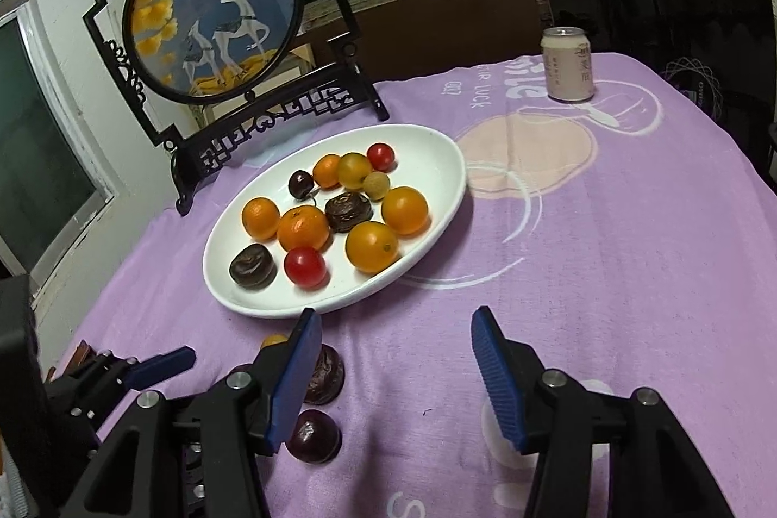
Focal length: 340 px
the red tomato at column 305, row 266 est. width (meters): 0.033
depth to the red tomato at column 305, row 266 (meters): 0.232
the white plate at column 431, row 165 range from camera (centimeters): 31.3
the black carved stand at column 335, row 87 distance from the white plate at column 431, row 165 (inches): 11.5
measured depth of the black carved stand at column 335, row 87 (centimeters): 50.6
